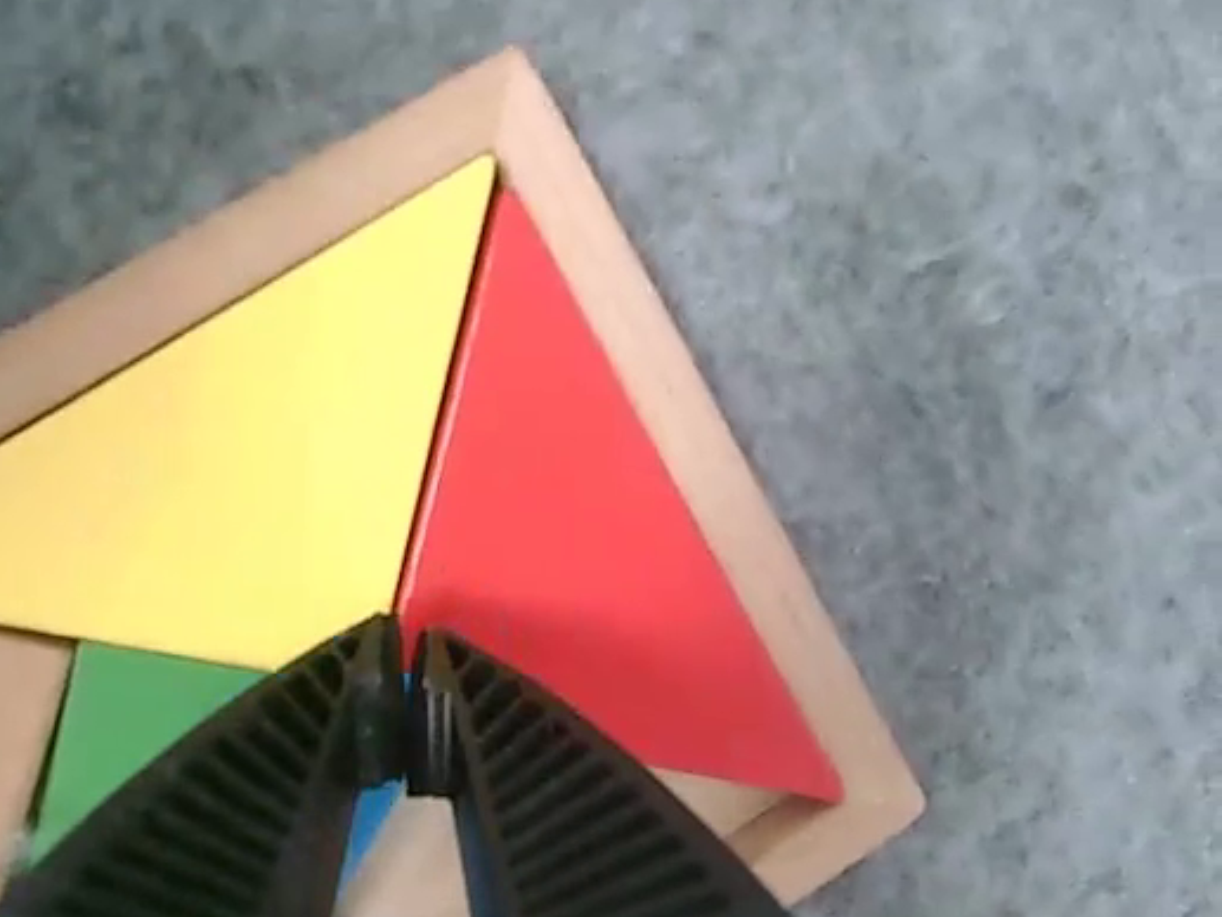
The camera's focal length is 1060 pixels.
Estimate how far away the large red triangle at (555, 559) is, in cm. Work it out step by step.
Physical size ≈ 3.7 cm
Edge pixels: (432, 628), (678, 492)
Size in the image = √((678 − 432)² + (628 − 492)²) = 281 px
Depth = focal length × physical size / size in the image = 1060 × 3.7 / 281 = 14.0 cm
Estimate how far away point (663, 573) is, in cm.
14.3
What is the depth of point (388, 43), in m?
0.138
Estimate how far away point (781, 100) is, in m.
0.149
